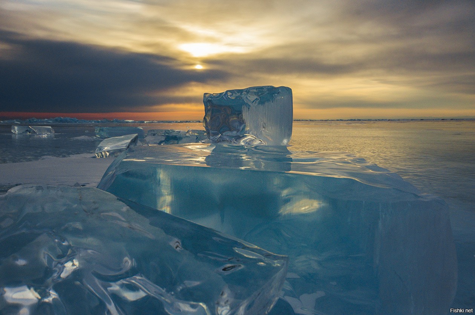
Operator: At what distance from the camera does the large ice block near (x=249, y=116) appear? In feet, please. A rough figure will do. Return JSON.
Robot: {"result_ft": 5}
